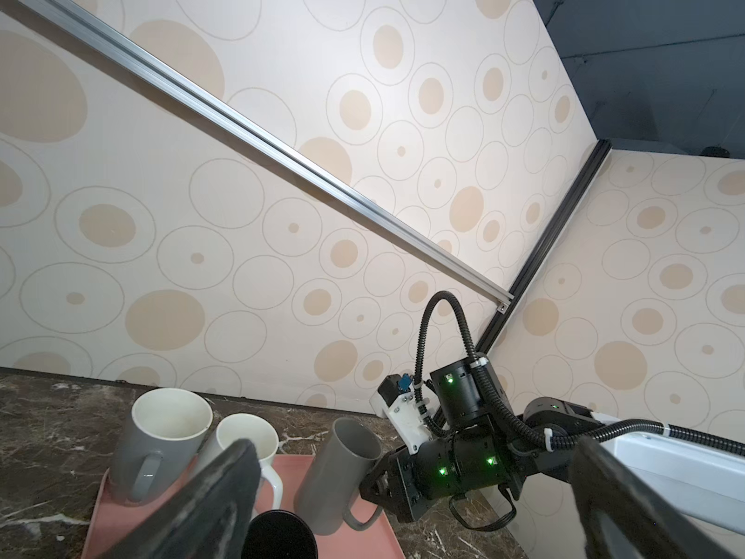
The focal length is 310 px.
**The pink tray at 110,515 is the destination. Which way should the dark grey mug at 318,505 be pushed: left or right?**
left

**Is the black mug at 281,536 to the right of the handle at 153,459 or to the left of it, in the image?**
right

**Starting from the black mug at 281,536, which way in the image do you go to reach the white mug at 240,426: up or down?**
up

